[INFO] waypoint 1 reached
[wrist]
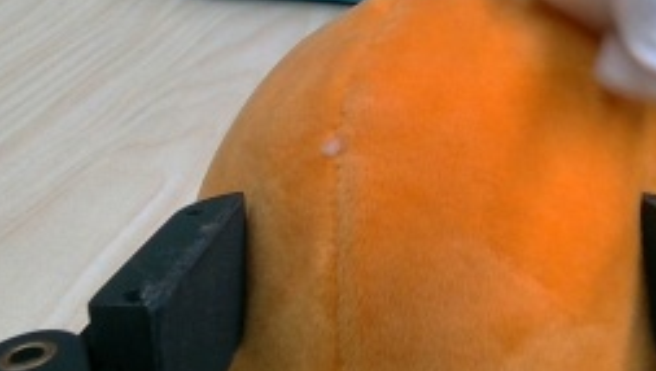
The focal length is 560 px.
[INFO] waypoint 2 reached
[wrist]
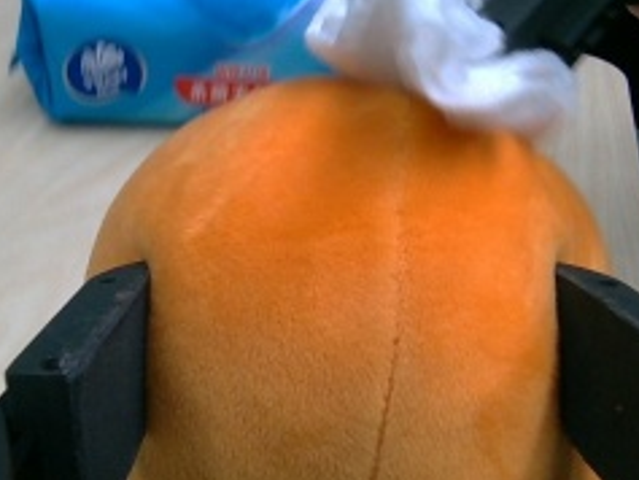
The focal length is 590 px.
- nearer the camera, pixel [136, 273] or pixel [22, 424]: pixel [22, 424]
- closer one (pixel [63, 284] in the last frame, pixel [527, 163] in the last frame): pixel [527, 163] in the last frame
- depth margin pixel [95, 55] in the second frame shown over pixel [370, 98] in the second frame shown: 17 cm
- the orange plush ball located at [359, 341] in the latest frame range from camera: 7 cm
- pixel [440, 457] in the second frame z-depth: 7 cm
